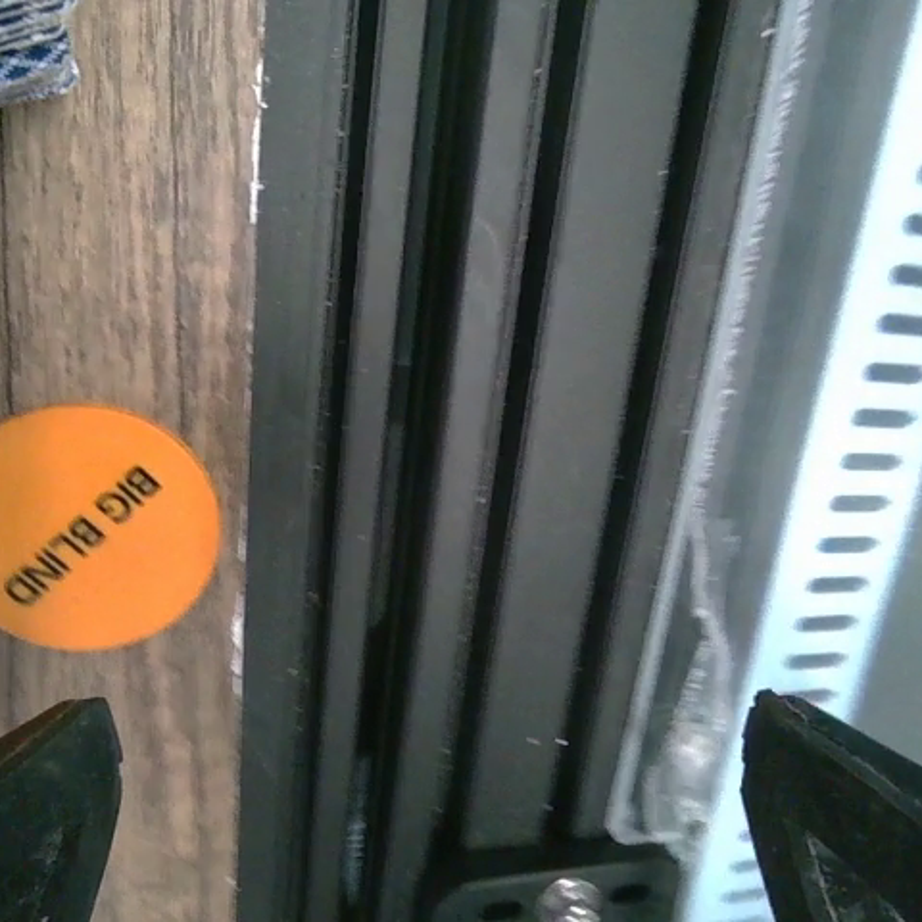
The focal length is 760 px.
If you pull the round orange plastic disc at [79, 513] toward the centre of the photo, on which side of it are you, left or right? Format: JSON Answer: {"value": "right"}
Suppose the round orange plastic disc at [79, 513] gets carried past the white slotted strip at [823, 663] to its far side. Would it go left or right across the image? Format: JSON Answer: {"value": "right"}
